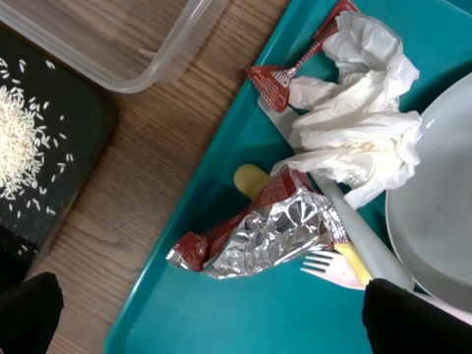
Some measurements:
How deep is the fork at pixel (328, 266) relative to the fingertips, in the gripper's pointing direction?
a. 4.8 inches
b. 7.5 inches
a.
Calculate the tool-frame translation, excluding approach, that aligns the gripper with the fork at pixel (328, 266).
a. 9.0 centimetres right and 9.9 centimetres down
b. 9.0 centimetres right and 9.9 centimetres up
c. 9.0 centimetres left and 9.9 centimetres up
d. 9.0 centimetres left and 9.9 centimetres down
a.
